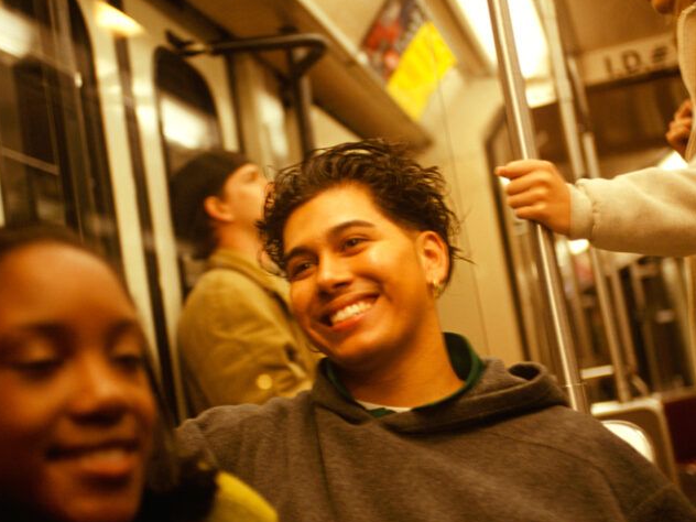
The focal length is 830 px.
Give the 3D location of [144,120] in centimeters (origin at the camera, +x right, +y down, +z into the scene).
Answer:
(-66, -46, 269)

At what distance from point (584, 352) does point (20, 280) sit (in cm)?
237

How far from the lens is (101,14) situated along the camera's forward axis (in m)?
2.19

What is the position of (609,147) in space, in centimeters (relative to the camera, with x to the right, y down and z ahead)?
(101, -44, 321)

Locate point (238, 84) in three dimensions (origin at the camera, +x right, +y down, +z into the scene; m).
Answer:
(-0.46, -0.74, 3.48)

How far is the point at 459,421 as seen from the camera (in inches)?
53.7

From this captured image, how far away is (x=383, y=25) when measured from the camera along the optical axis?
3.53 meters

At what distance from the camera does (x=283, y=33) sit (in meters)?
3.41

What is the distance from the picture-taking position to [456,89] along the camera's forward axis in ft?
7.43

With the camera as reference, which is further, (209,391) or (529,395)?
(209,391)

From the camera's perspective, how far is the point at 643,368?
7.26m

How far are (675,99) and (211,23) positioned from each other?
5.91 feet

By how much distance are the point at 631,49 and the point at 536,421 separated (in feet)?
4.82

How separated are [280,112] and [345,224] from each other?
2.37 m

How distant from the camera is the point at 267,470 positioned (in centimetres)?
133

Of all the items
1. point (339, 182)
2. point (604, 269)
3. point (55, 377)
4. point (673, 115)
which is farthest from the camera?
point (604, 269)

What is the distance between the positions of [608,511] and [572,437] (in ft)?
0.42

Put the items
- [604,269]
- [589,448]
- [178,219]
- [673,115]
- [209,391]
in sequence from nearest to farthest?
[589,448] → [673,115] → [209,391] → [178,219] → [604,269]

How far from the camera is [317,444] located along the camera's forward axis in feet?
4.52

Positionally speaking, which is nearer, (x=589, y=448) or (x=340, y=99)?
(x=589, y=448)

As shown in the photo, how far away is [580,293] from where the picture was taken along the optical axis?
3.15 metres

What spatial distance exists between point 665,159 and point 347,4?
1.99 metres

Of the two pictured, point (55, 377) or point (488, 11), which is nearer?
point (55, 377)
